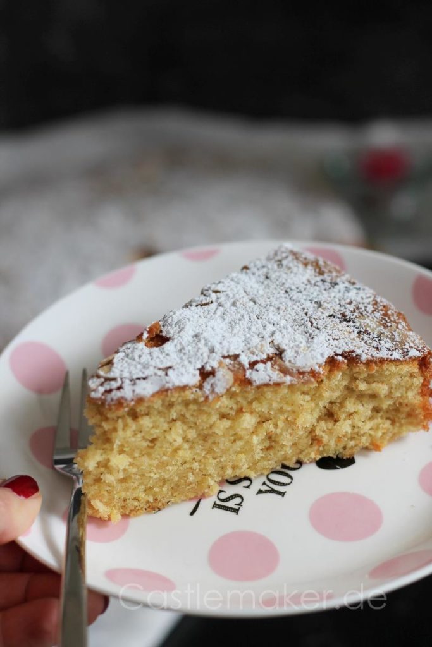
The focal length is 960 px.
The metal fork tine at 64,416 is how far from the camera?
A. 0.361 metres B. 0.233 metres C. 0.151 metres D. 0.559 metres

A.

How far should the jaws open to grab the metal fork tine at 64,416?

0.004 metres

